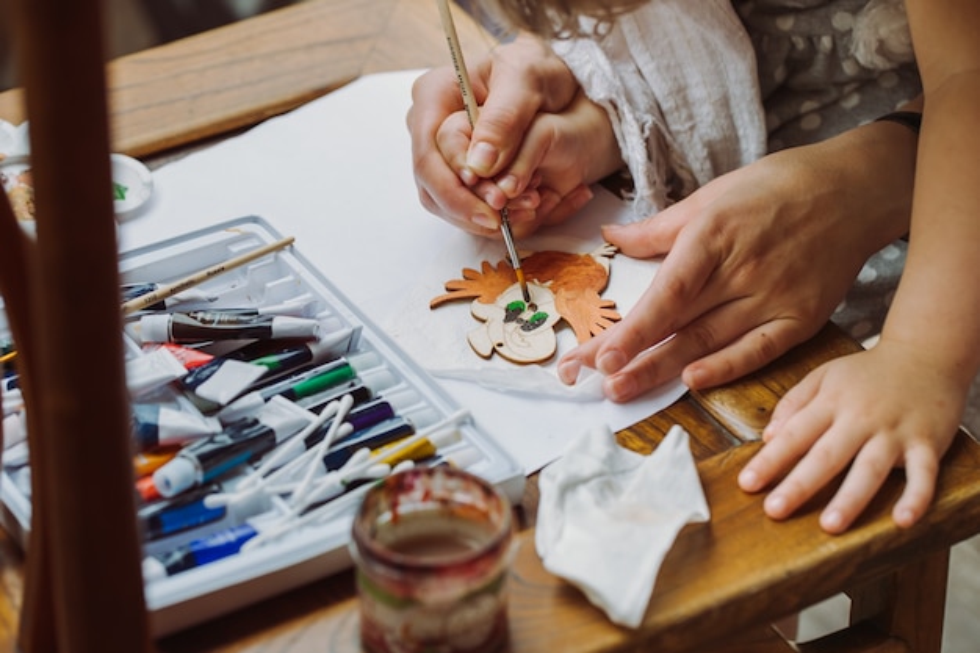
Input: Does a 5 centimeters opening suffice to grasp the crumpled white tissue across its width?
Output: no
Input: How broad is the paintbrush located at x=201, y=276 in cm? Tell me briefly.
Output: About 0.7 centimeters.
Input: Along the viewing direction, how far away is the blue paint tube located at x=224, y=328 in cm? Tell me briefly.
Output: Somewhere near 103.4 centimeters.
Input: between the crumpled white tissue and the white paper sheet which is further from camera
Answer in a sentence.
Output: The white paper sheet, it's more distant.
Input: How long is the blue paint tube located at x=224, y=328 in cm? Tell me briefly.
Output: Roughly 9.5 centimeters at its longest.
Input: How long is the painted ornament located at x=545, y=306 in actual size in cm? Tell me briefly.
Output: Maybe 10.4 centimeters.
